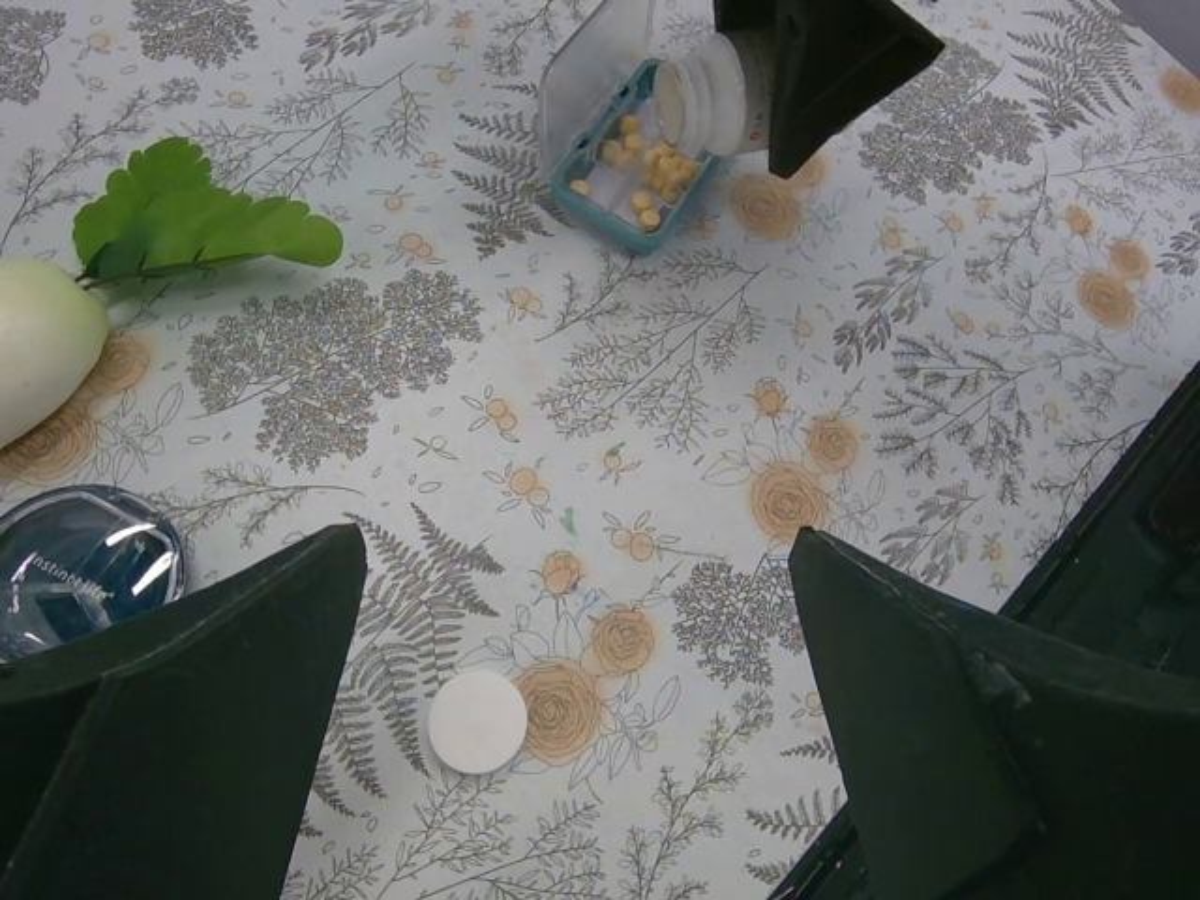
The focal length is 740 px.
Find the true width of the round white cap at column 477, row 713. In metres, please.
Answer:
0.039 m
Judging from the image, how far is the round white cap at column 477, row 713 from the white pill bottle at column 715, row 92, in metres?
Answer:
0.274 m
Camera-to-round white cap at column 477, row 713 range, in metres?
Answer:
0.295 m
